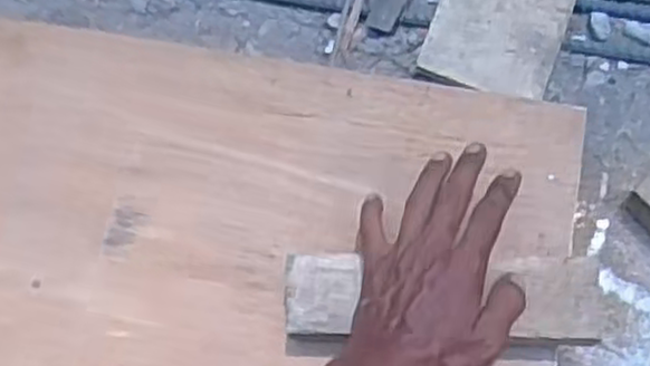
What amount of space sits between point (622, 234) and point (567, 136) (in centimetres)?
10.4

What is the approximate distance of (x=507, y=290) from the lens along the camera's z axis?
487 millimetres

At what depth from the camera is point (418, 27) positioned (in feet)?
2.32

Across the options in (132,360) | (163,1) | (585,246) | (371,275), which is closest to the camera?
(371,275)

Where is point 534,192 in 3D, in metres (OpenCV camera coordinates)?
(0.150, 0.007, 0.588)

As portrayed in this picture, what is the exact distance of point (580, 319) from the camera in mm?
518

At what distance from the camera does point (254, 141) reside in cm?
62.0

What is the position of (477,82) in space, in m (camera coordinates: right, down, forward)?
(0.125, -0.083, 0.680)

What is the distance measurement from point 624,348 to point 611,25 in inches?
10.71

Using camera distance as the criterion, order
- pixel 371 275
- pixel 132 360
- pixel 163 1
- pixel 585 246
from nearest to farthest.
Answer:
1. pixel 371 275
2. pixel 132 360
3. pixel 585 246
4. pixel 163 1

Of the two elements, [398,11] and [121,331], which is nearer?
[121,331]

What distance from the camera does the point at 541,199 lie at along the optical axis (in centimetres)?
58.5

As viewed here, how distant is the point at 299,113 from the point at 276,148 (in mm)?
33

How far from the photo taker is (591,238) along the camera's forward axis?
25.47 inches

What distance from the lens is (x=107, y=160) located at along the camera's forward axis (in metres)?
0.63

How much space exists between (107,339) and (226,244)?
0.10 metres

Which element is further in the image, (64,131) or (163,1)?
(163,1)

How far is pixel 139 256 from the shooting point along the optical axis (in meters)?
0.60

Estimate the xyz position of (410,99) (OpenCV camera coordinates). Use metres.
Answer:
(0.064, -0.062, 0.627)

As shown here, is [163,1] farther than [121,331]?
Yes

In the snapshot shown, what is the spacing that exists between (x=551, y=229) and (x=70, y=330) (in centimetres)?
34.0

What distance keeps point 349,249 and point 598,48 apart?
288 mm

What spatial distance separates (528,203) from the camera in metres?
0.59
